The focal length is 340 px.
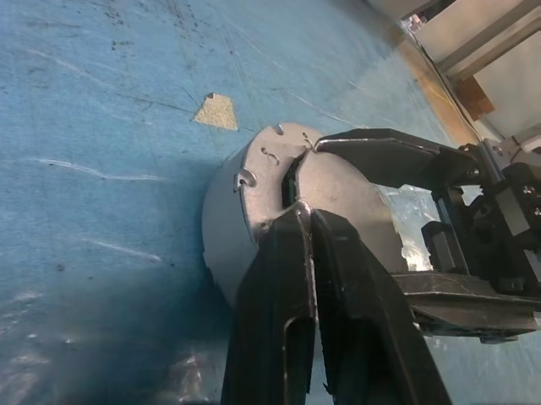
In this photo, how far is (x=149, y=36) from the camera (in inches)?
6.57

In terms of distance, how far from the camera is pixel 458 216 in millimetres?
154

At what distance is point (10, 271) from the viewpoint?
0.272 feet

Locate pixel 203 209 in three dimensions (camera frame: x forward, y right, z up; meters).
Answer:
(0.132, -0.027, -0.003)

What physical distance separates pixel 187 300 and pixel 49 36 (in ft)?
0.373

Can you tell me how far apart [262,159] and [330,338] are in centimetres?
6.9

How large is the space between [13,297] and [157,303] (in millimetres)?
38

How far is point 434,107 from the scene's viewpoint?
25.48 inches

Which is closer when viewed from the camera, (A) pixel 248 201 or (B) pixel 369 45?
(A) pixel 248 201

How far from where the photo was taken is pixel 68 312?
8.7 cm

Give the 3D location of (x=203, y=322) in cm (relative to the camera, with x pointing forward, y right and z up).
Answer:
(11.2, -2.3, -4.1)

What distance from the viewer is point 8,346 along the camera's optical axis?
0.076 meters

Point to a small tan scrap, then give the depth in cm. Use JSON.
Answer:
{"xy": [216, 110], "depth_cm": 17.6}

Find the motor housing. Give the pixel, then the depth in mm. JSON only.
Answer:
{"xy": [225, 211], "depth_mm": 116}

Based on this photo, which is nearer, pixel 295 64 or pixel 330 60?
pixel 295 64

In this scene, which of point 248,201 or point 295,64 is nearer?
point 248,201

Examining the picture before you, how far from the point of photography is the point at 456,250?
150 mm

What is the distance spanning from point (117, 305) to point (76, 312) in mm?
11

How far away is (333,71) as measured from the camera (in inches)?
13.65
